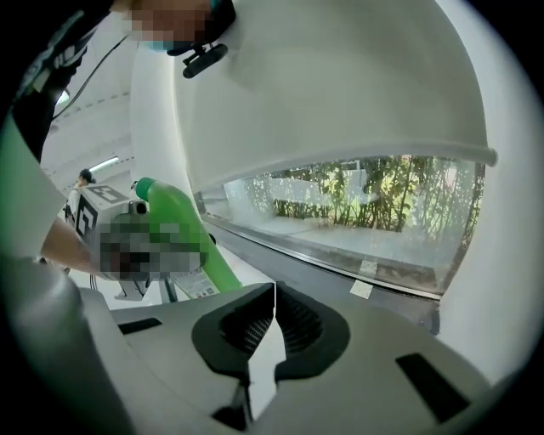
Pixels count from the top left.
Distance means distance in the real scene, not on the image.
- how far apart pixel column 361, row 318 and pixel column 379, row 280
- About 4.0 inches apart.
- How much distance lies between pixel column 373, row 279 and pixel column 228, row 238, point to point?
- Around 23.3 inches, point to point.
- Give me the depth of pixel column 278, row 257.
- Roughly 15.7 inches.
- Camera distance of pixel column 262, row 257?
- It's roughly 16.6 inches from the lens.
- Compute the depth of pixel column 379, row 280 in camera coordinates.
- About 8.9 inches.
